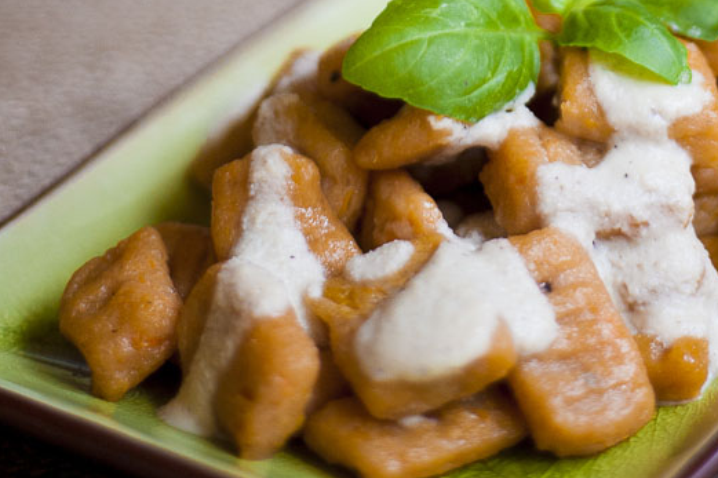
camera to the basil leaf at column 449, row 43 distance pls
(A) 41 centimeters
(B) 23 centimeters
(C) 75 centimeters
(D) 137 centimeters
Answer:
A
